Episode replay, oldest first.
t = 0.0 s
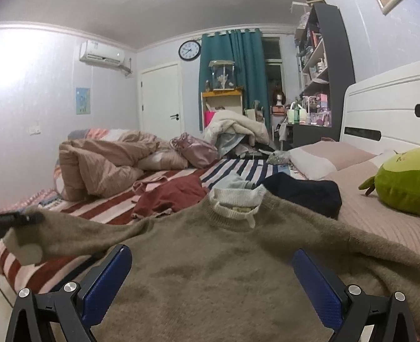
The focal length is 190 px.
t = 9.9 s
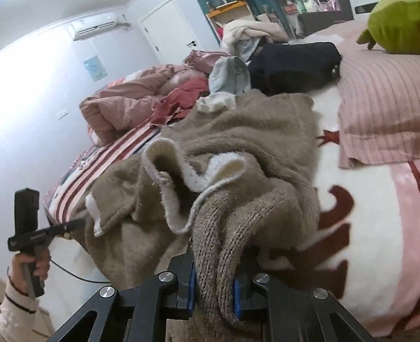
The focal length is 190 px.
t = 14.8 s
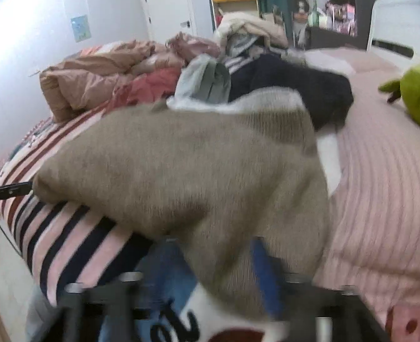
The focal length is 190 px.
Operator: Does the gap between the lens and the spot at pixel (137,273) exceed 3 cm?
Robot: yep
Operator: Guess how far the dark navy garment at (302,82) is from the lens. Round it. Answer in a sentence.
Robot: The distance from the camera to the dark navy garment at (302,82) is 29 cm.
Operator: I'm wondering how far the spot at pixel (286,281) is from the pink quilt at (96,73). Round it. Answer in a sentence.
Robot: In the real scene, the pink quilt at (96,73) and the spot at pixel (286,281) are separated by 99 cm, point to point.
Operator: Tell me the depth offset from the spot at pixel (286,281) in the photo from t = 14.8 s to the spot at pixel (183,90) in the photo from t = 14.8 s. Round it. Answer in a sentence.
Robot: Depth-wise, the spot at pixel (183,90) in the photo from t = 14.8 s exceeds the spot at pixel (286,281) in the photo from t = 14.8 s by 27 cm.
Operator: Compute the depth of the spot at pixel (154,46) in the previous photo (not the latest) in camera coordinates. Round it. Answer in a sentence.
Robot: Measured from the camera, the spot at pixel (154,46) in the previous photo (not the latest) is 316 cm away.
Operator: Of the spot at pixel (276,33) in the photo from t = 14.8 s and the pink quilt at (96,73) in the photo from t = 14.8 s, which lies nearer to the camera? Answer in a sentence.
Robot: Between the spot at pixel (276,33) in the photo from t = 14.8 s and the pink quilt at (96,73) in the photo from t = 14.8 s, the one closer to the camera is the pink quilt at (96,73) in the photo from t = 14.8 s.
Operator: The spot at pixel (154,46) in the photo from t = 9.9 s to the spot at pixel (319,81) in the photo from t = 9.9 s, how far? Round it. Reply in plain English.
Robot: Straight-line distance, the spot at pixel (154,46) in the photo from t = 9.9 s to the spot at pixel (319,81) in the photo from t = 9.9 s: 385 cm.
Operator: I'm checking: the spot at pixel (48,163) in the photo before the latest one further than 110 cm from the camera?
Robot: yep
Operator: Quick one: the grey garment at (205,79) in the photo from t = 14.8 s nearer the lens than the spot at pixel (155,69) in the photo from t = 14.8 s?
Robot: yep
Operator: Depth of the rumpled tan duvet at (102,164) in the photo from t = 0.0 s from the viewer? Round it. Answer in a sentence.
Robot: The picture puts the rumpled tan duvet at (102,164) in the photo from t = 0.0 s at a depth of 77 cm.
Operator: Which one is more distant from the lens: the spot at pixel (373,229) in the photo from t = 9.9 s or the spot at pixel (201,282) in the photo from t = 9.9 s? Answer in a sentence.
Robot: Comparing the spot at pixel (373,229) in the photo from t = 9.9 s with the spot at pixel (201,282) in the photo from t = 9.9 s, the object at greater depth is the spot at pixel (373,229) in the photo from t = 9.9 s.
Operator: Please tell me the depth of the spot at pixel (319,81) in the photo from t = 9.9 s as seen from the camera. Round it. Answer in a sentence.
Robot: From where the picture was taken, the spot at pixel (319,81) in the photo from t = 9.9 s is about 37 cm away.
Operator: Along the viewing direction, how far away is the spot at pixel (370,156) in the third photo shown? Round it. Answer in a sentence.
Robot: The distance between the lens and the spot at pixel (370,156) in the third photo shown is 17 cm.
